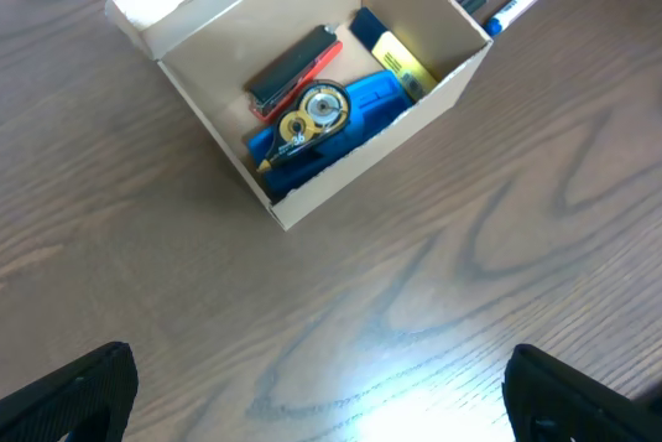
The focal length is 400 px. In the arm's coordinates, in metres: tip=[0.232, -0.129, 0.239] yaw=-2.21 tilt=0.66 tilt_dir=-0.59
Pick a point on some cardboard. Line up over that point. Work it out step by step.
Cardboard: at (215, 41)
Going straight down, the gripper lands at: (324, 323)
Error right in the picture ~ -0.083 m
Error up in the picture ~ 0.210 m
Picture right, in the arm's axes = (cos(yaw), sin(yaw)) = (cos(-2.21), sin(-2.21)) = (-0.597, -0.803)
Picture up, in the arm's axes = (-sin(yaw), cos(yaw)) = (0.803, -0.597)
Move = error right * picture right + error up * picture up = -0.083 * (-0.597, -0.803) + 0.210 * (0.803, -0.597) = (0.218, -0.059) m
Target = tip + move = (0.232, -0.129) + (0.218, -0.059) = (0.450, -0.188) m
Distance to move = sqrt(0.218**2 + (-0.059)**2) = 0.226 m
Lined up already (within 0.02 m)? 0.226 >= 0.02, so no
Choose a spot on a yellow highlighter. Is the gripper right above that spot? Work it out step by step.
Yellow highlighter: at (371, 32)
Going straight down, the gripper lands at: (324, 323)
Error right in the picture ~ 0.042 m
Error up in the picture ~ 0.258 m
Picture right, in the arm's axes = (cos(yaw), sin(yaw)) = (cos(-2.21), sin(-2.21)) = (-0.597, -0.803)
Picture up, in the arm's axes = (-sin(yaw), cos(yaw)) = (0.803, -0.597)
Move = error right * picture right + error up * picture up = 0.042 * (-0.597, -0.803) + 0.258 * (0.803, -0.597) = (0.182, -0.188) m
Target = tip + move = (0.232, -0.129) + (0.182, -0.188) = (0.414, -0.317) m
Distance to move = sqrt(0.182**2 + (-0.188)**2) = 0.262 m
Lined up (within 0.02 m)? 0.262 >= 0.02, so no
